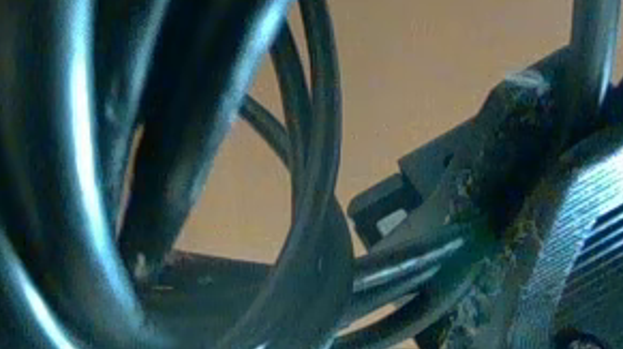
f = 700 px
Next: pixel (35, 281) or pixel (358, 1), which is closer to the camera?
Answer: Pixel (35, 281)
What's the distance from my viewpoint to pixel (390, 69)?
Answer: 0.824 m
How much distance lies between pixel (619, 105) and pixel (67, 33), point to point?
Answer: 0.082 m
Distance of pixel (35, 281) relative to pixel (360, 204)?
Answer: 0.147 m
